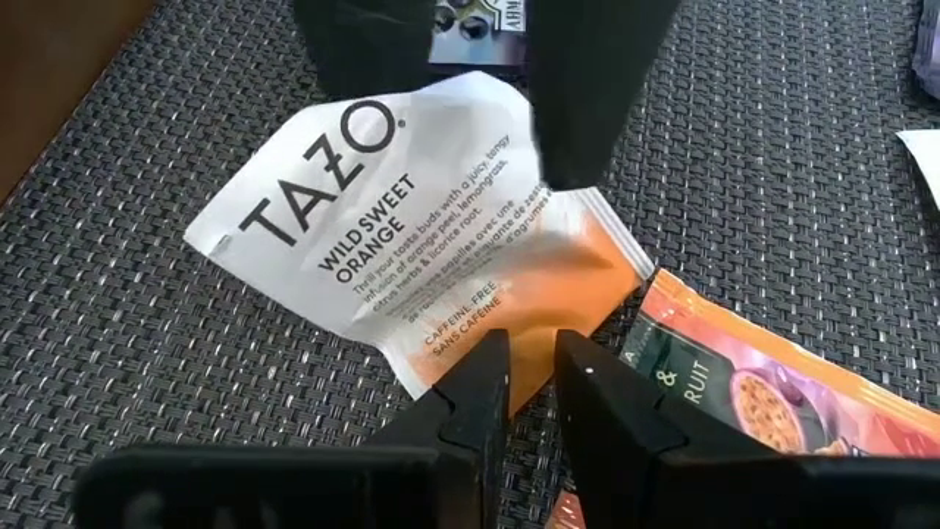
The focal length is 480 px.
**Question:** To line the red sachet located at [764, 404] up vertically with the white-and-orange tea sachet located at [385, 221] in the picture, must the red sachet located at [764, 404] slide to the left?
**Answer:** yes

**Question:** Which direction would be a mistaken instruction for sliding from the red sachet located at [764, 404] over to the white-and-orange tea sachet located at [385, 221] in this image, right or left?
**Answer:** right

